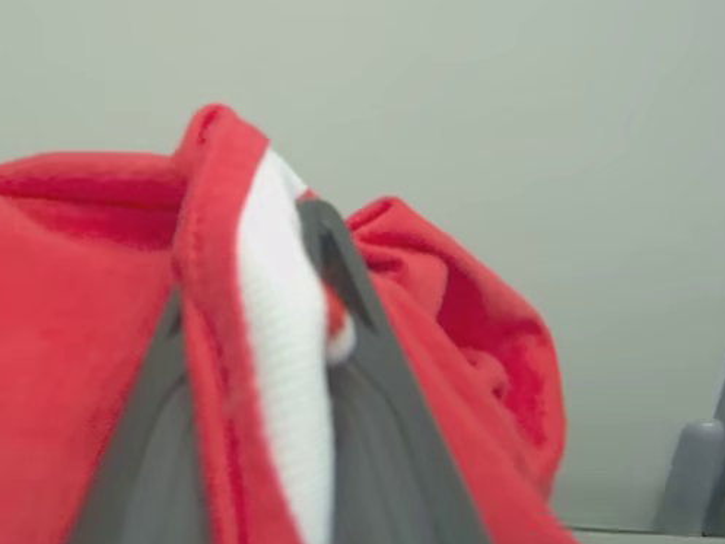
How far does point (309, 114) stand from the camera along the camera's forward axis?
614 mm

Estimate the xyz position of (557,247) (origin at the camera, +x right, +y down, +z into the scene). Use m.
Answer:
(0.173, -0.024, 0.662)

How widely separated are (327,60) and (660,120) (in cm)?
27.4

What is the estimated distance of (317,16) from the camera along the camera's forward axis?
0.569 meters

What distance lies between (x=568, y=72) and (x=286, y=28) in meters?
0.231

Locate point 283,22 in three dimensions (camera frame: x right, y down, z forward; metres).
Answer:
(-0.064, -0.208, 0.574)

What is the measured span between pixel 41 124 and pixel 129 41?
0.418 ft

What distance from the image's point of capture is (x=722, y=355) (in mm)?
709

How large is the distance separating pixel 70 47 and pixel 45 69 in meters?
0.035

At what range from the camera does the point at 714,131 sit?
1.955 feet

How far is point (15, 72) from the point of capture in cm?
61.6

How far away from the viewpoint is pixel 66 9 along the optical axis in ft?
1.905

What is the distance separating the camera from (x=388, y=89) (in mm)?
598

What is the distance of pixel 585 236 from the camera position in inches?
25.77

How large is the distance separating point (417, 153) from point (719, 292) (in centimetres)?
29.6

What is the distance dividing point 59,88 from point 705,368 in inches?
25.78

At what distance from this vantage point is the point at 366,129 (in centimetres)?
61.8

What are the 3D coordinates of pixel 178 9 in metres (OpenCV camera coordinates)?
(-0.154, -0.222, 0.573)
